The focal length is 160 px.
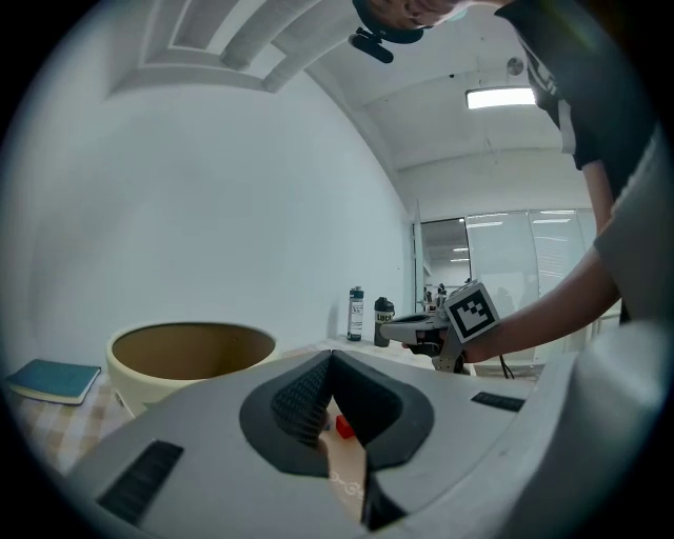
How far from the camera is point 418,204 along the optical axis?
261.5 cm

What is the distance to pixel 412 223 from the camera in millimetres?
2694

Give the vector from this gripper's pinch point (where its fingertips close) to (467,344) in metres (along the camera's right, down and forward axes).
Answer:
(0.193, 0.064, 0.081)

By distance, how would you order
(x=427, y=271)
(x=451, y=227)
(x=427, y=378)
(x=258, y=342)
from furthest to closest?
(x=427, y=271), (x=451, y=227), (x=258, y=342), (x=427, y=378)

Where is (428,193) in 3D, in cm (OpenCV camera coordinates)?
(166.9, -139.3, 251.5)

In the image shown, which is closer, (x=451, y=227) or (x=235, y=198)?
(x=235, y=198)

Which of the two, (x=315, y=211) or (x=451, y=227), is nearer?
(x=315, y=211)

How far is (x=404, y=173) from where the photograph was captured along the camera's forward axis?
2.666m

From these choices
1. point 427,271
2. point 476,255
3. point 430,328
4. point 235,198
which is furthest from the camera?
point 427,271

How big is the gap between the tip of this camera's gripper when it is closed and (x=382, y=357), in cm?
52.8

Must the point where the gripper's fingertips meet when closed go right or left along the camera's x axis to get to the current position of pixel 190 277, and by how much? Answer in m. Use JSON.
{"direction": "left", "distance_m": 0.385}

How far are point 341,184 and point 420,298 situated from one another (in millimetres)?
2352

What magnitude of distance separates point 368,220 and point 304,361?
121.8 cm

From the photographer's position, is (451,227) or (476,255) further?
(451,227)

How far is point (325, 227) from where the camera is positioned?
0.777 m

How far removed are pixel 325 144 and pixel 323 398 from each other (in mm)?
1099

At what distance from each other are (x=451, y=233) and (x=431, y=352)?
3146mm

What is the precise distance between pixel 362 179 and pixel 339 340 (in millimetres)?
1181

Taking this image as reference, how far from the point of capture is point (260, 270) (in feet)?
1.619

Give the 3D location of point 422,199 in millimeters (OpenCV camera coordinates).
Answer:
(1580, -1284, 2580)

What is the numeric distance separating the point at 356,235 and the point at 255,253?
27.43 inches

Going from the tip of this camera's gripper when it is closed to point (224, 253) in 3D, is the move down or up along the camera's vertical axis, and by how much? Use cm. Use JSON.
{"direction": "up", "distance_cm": 9.9}

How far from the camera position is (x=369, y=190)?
4.160 ft

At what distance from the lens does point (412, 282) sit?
8.397ft

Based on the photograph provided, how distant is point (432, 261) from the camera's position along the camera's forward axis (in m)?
2.955

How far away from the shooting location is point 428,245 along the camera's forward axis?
291.6 cm

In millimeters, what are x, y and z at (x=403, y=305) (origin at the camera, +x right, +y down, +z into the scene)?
(896, 496, 2005)
